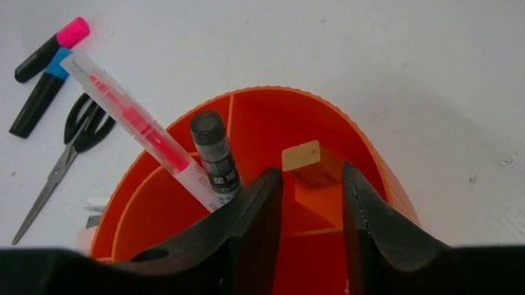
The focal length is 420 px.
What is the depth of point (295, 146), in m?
0.216
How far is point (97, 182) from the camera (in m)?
0.358
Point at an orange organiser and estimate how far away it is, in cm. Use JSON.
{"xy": [268, 118], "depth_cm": 21.7}
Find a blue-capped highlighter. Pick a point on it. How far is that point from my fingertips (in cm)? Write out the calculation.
Where the fingertips would meet: at (311, 175), depth ≈ 14.9 cm
Blue-capped highlighter: at (55, 75), depth ≈ 44.3 cm
Forward = object depth − fingertip depth = 44.3 − 14.9 = 29.4 cm
Right of the fingertips ≈ -28.5 cm
Down from the fingertips ≈ -6.8 cm
Total distance = √(forward² + right² + down²) = √(29.4² + (-28.5)² + (-6.8)²) = 41.5 cm
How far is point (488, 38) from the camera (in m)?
0.270
